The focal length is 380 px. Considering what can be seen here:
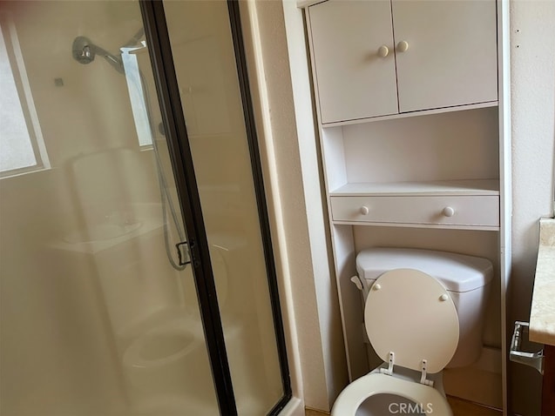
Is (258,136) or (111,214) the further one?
(258,136)

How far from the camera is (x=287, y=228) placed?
1.58 metres

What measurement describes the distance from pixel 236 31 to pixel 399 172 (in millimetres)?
866

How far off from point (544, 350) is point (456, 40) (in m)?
0.93

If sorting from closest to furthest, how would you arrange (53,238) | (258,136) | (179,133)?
(53,238), (179,133), (258,136)

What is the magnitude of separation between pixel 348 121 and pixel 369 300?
0.71 meters

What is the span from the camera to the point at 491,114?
140 centimetres

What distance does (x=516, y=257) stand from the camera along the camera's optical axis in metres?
1.42

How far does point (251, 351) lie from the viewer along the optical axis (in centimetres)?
161

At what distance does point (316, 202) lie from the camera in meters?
1.58

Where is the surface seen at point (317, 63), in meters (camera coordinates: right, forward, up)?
(0.15, 1.47, 0.55)

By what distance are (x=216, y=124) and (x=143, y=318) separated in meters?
0.71

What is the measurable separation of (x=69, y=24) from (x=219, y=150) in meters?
0.59

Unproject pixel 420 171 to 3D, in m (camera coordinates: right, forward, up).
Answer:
(0.59, 1.59, 0.15)

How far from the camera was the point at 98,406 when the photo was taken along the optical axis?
114 centimetres

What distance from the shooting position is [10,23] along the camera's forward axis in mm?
913

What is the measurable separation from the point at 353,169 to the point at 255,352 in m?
0.90

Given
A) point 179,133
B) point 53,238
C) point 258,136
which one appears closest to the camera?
point 53,238

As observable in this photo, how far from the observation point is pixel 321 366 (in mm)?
1678

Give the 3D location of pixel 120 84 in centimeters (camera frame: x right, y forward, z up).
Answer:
(-47, 115, 37)

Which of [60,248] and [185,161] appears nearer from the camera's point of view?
[60,248]

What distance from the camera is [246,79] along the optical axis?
146 centimetres

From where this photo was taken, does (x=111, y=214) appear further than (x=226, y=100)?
No
